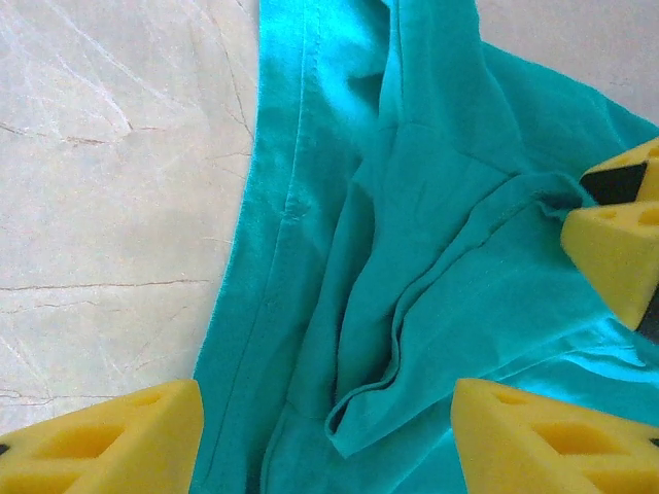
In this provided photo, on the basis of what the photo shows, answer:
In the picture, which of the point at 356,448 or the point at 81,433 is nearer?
the point at 81,433

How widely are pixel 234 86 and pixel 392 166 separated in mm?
67

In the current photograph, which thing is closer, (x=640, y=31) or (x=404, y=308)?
(x=404, y=308)

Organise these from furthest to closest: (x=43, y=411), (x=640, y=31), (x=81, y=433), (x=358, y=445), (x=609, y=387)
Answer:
(x=640, y=31)
(x=609, y=387)
(x=358, y=445)
(x=43, y=411)
(x=81, y=433)

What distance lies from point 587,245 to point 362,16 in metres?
0.122

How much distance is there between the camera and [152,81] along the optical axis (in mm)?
141

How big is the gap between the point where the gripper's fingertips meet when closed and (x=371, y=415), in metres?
0.066

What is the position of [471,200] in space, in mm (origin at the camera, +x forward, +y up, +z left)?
(165, 20, -60)

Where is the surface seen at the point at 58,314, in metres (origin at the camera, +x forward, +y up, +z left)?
(0.132, -0.022, 0.088)

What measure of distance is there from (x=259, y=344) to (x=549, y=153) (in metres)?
0.150

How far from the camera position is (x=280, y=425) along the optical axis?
0.148 meters

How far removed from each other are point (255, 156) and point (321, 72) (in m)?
0.044

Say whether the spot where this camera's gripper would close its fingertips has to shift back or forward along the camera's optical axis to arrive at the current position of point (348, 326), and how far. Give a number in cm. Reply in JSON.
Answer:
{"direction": "forward", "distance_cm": 5.9}

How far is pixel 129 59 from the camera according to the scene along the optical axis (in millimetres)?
139

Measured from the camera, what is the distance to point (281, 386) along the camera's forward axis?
15.0cm

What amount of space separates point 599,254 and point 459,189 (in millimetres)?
55

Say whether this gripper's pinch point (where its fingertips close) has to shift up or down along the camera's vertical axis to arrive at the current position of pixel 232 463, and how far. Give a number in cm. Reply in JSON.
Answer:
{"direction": "down", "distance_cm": 4.1}

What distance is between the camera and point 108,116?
0.137 m

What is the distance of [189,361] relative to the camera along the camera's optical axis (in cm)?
14.7

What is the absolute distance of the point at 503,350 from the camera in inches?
6.75

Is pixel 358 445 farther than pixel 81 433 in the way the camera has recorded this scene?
Yes

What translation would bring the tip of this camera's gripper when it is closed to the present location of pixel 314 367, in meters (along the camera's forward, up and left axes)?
(0.057, -0.009, 0.004)

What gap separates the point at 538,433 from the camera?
6.7cm

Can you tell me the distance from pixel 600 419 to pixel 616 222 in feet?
0.260

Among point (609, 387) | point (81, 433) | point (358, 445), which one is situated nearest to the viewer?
point (81, 433)

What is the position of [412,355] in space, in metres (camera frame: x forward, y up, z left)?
(0.157, -0.042, -0.035)

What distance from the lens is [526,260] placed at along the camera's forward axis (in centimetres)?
16.8
